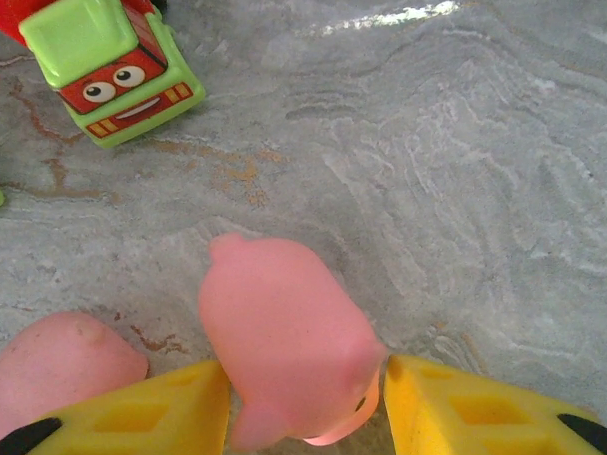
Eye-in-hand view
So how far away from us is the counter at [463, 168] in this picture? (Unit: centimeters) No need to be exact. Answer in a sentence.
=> The camera is separated from the counter at [463, 168] by 9 centimeters.
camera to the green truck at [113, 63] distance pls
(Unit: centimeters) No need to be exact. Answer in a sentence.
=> From where the picture was taken, the green truck at [113, 63] is about 8 centimeters away.
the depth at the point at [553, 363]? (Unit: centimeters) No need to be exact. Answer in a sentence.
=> From the lens, the point at [553, 363] is about 9 centimeters away.
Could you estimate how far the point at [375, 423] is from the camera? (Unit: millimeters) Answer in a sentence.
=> The camera sees the point at [375, 423] at a depth of 95 millimeters.
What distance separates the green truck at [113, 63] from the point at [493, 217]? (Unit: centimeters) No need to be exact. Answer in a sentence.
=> The estimated distance from the point at [493, 217] to the green truck at [113, 63] is 9 centimeters.
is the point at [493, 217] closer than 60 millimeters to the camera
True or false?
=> false
